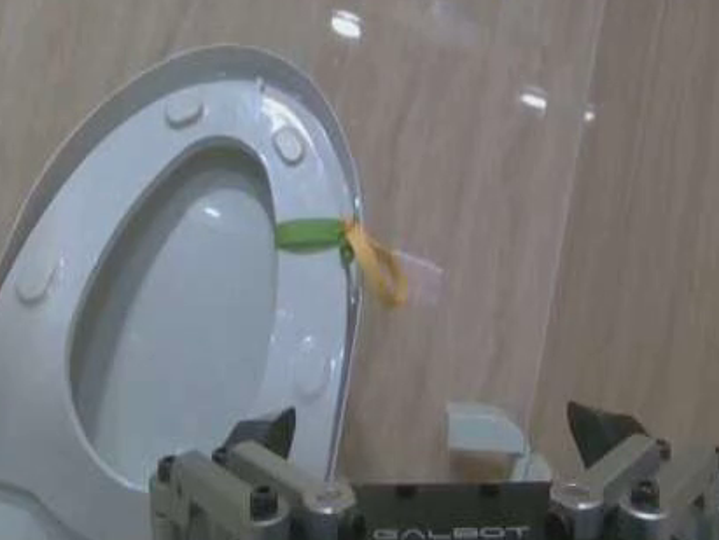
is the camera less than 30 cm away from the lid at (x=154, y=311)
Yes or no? no
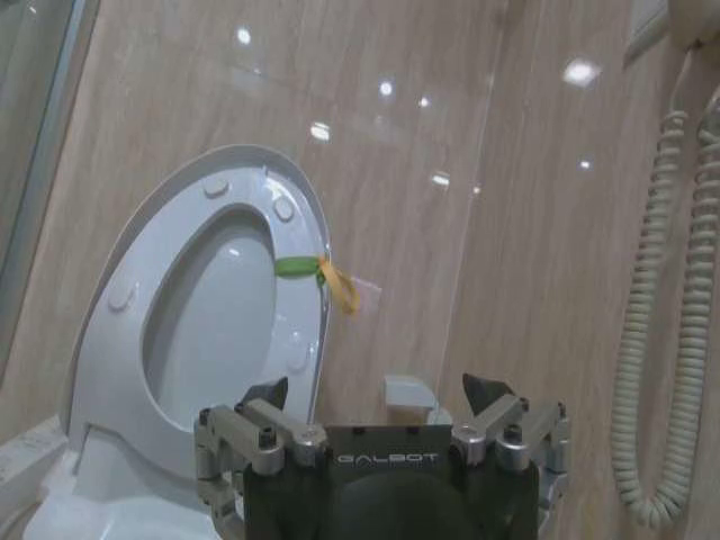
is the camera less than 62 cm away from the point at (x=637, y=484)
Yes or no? yes
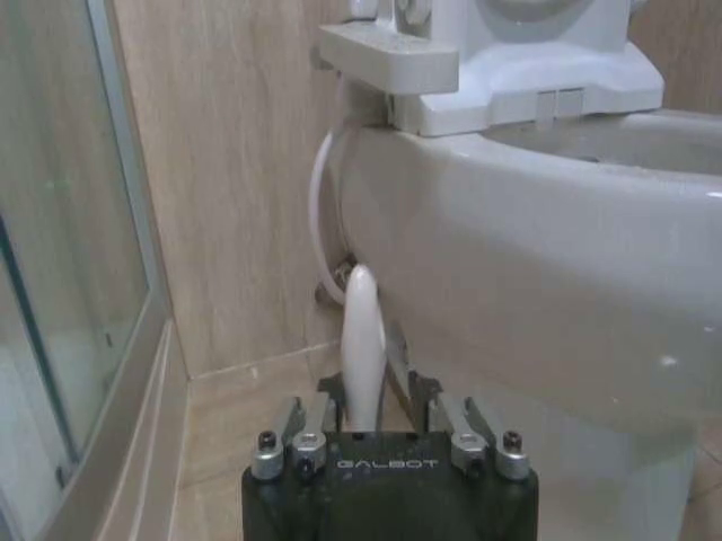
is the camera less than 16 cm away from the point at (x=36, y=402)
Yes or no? no
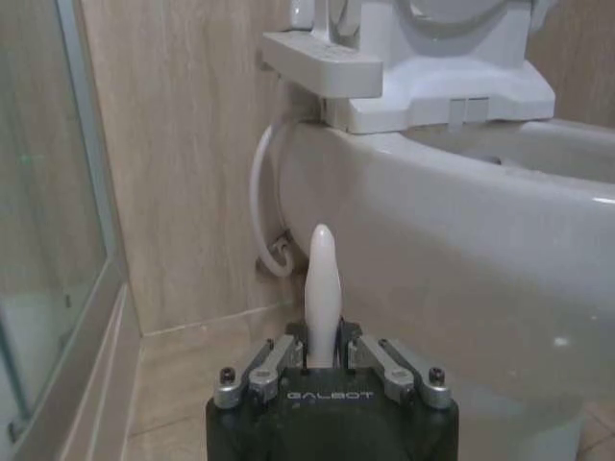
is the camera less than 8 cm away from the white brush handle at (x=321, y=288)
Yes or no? no
